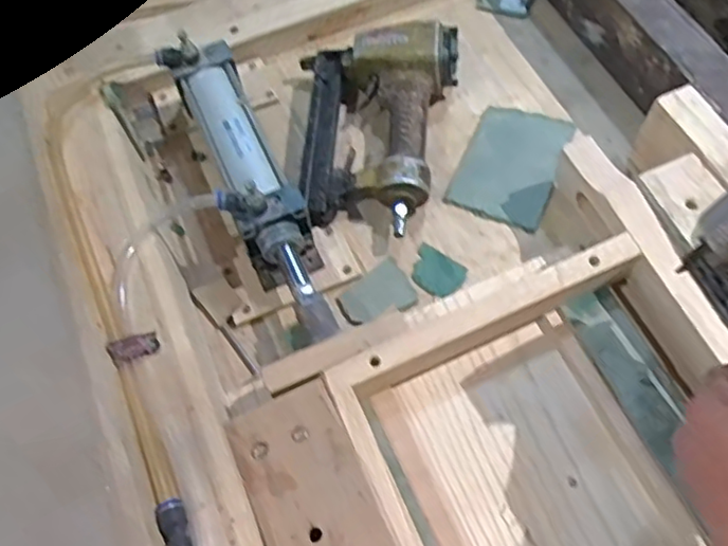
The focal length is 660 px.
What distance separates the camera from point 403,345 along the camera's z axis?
1.623 feet

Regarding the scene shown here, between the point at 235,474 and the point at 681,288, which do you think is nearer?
the point at 235,474

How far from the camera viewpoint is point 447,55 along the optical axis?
0.643 m

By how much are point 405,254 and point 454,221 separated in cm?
5.9

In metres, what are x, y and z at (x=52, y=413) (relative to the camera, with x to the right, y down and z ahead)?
(-0.186, 0.084, 0.392)

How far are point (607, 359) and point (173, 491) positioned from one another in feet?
1.123

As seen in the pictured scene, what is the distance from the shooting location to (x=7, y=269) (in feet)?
1.455

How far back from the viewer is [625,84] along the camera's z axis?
669 mm

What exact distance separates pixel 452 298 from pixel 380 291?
2.56 inches

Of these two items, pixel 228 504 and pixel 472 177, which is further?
pixel 472 177

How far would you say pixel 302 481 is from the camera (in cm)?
45.4

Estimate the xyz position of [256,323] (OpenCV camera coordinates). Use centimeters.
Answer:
(-9.6, 4.5, 58.6)

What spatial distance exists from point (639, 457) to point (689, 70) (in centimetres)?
34.2

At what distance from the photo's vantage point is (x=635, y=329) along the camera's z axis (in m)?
0.542

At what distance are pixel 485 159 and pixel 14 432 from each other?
1.529 ft

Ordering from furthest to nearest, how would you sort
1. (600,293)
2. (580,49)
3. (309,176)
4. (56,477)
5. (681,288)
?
(580,49)
(309,176)
(600,293)
(681,288)
(56,477)

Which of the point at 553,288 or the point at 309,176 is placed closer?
the point at 553,288

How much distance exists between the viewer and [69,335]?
0.428 meters

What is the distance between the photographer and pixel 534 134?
657 millimetres

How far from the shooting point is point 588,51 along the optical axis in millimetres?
698

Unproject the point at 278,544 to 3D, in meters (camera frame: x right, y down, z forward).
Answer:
(-0.056, 0.179, 0.433)

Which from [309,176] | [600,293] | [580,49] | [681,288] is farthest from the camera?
[580,49]

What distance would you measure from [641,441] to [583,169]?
0.227 metres
